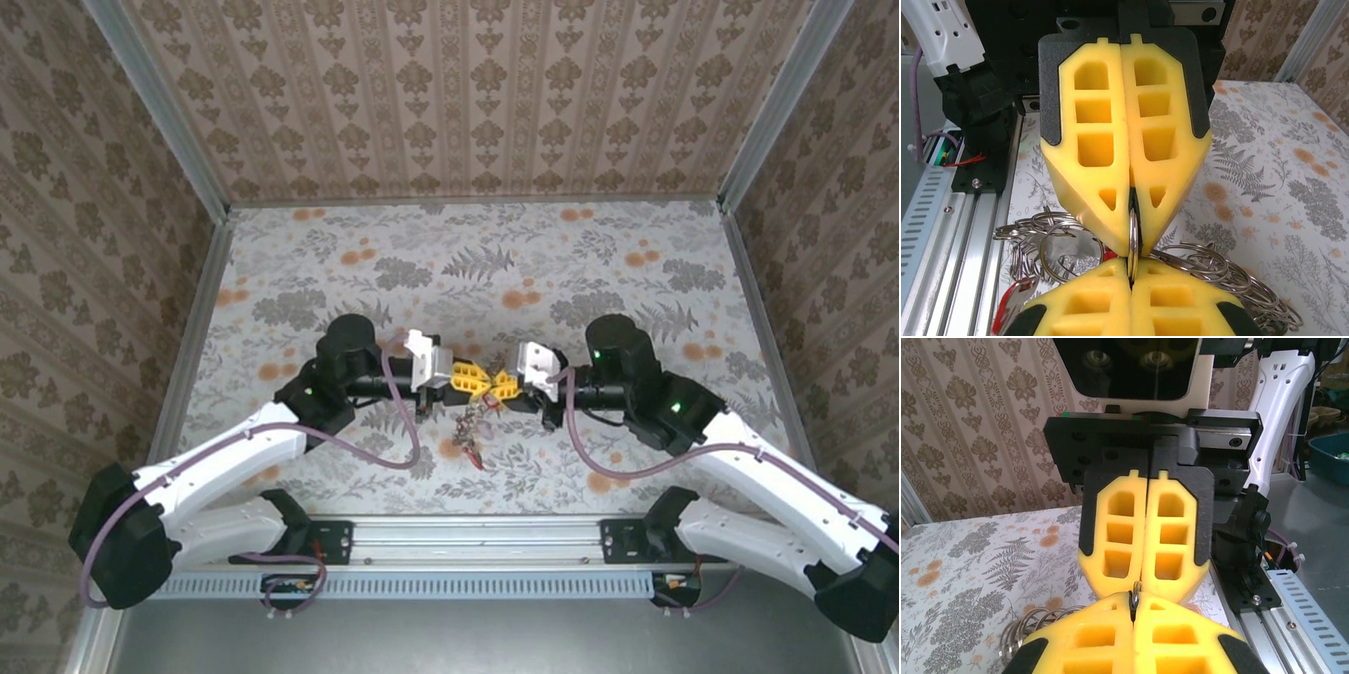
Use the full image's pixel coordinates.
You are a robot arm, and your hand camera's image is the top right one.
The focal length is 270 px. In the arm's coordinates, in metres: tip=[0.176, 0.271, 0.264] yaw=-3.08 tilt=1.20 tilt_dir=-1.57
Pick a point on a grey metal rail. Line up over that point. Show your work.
Grey metal rail: pixel (964, 211)
Going straight down, the gripper lands at: (1130, 272)
Error right in the picture ≈ -0.188 m
Error up in the picture ≈ 0.179 m
Picture right, in the arm's axes = (cos(yaw), sin(yaw)) = (cos(-3.08), sin(-3.08)) = (-0.998, -0.062)
Picture up, in the arm's axes = (-sin(yaw), cos(yaw)) = (0.062, -0.998)
Move = error right × picture right + error up × picture up = -0.188 × (-0.998, -0.062) + 0.179 × (0.062, -0.998) = (0.199, -0.167) m
Target = tip + move = (0.176, 0.271) + (0.199, -0.167) = (0.375, 0.104) m
Distance to move = √(0.199² + (-0.167)²) = 0.260 m
Lined up before moving (within 0.02 m)? 0.260 ≥ 0.02, so no
